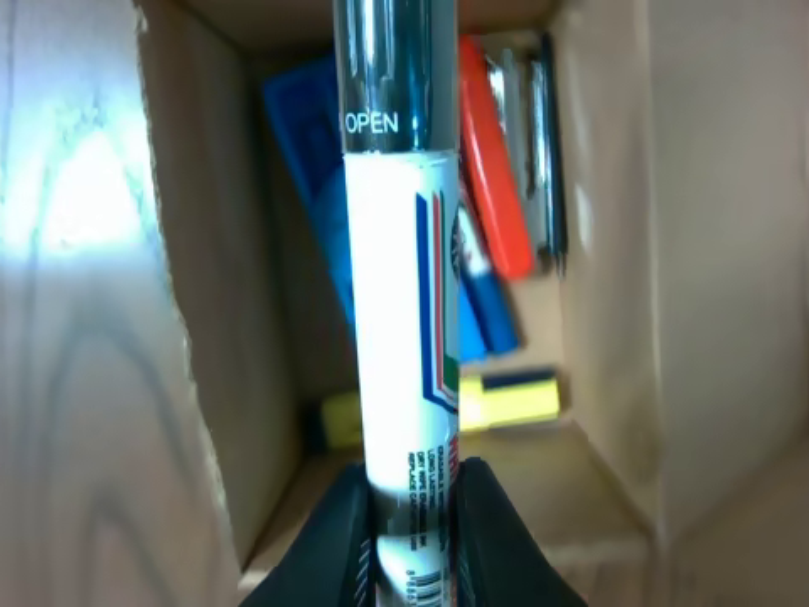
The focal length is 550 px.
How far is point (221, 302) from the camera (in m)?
0.20
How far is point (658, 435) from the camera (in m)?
0.17
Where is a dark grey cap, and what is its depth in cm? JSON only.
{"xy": [395, 39], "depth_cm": 6.5}
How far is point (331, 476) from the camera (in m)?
0.24
